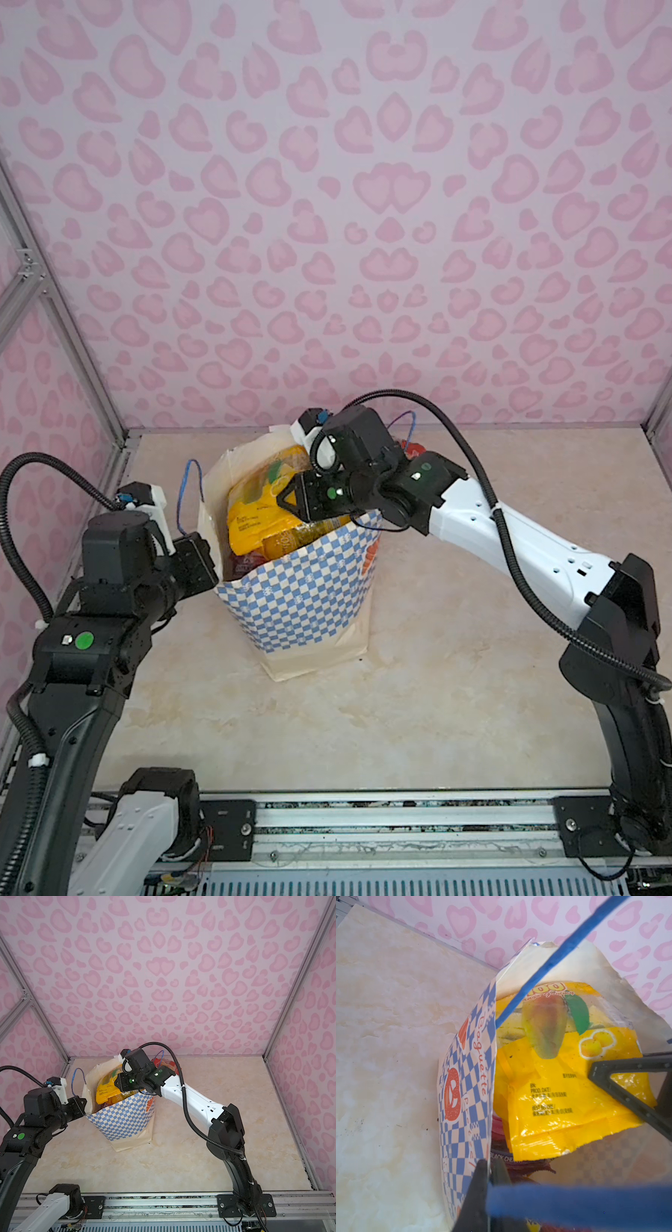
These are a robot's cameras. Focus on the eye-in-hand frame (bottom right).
### Looking at the gripper, is the yellow mango packet seen at [548, 1102] off to its left or its right?
Right

### What distance along the pointing axis separates the jaws from the yellow mango packet seen at [548, 1102]? No need to be exact.
6 cm

